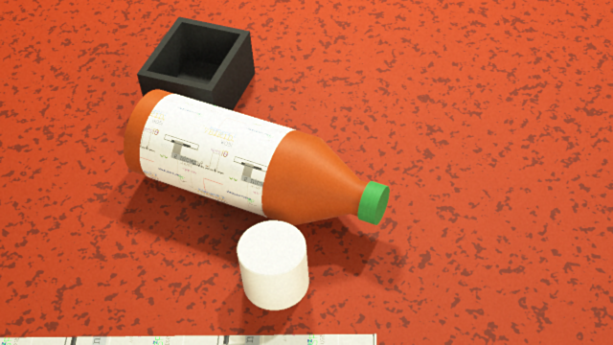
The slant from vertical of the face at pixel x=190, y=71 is 90 deg.
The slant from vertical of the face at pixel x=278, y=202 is 15 deg.
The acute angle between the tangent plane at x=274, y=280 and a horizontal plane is 89 deg.
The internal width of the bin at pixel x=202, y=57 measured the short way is 5.7 centimeters.
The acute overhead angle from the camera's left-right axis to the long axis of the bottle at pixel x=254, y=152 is 25 deg.
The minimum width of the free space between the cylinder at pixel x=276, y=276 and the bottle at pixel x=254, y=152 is 1.3 centimeters.
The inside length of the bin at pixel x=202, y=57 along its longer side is 6.7 centimeters.
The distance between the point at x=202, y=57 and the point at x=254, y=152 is 19.1 centimeters.
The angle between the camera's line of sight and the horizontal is 48 deg.
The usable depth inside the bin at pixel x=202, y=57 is 4.3 centimeters.
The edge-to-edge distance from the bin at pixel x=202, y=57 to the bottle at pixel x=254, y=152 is 1.1 centimeters.
